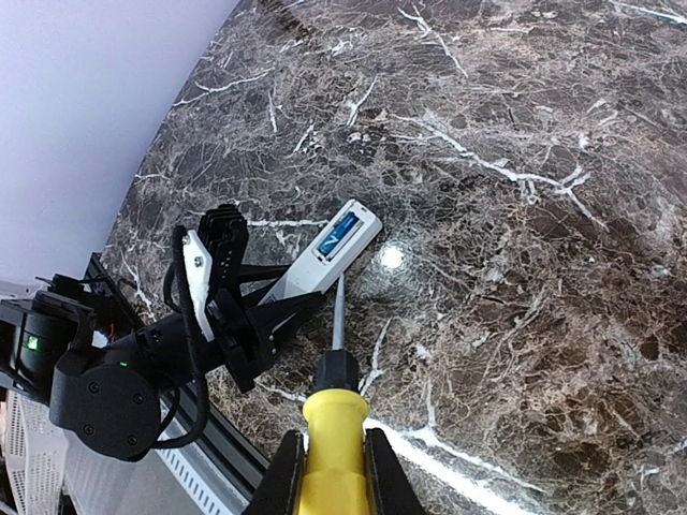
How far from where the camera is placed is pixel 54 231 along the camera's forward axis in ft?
1.941

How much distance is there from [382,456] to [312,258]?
10.15 inches

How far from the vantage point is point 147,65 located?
2.049 ft

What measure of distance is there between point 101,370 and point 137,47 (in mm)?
704

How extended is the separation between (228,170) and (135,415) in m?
0.366

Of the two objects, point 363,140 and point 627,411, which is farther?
point 363,140

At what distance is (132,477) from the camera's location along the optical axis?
424 mm

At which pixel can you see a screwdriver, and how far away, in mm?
(335, 424), 87 mm

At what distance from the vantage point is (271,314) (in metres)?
0.276

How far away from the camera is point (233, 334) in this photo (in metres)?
0.261

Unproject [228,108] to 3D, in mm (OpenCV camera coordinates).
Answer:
(-164, -233, 525)

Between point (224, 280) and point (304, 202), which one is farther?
point (304, 202)

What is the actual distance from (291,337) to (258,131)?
0.939 ft

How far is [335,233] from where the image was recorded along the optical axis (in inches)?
12.81

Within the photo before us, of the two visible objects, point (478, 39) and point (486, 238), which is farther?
point (478, 39)

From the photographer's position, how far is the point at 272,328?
0.278 metres

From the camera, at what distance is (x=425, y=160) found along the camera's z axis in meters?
0.319

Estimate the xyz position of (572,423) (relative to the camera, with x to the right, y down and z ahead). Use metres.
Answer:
(0.165, 0.114, 0.200)
